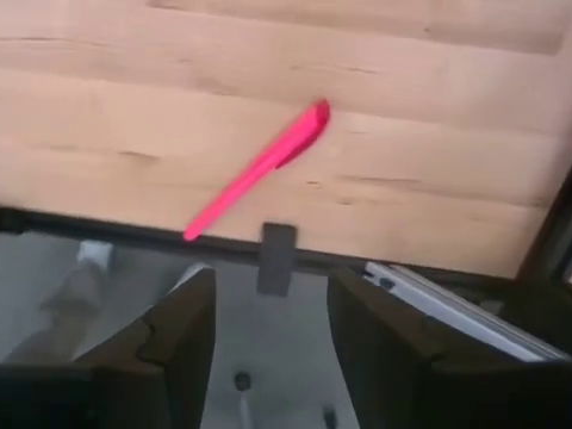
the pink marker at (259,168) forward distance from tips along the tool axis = 16.6 cm
